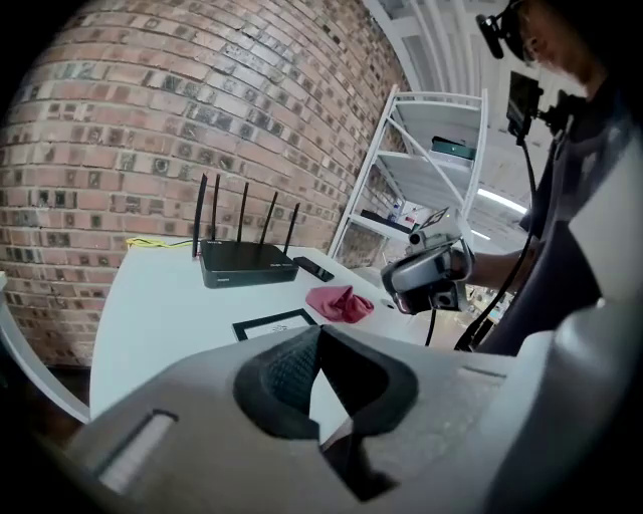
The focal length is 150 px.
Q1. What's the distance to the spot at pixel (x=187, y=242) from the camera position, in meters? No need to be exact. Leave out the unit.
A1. 0.38

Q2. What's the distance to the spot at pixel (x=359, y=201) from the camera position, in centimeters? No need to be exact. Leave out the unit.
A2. 102

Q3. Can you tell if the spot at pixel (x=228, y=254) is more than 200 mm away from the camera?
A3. Yes

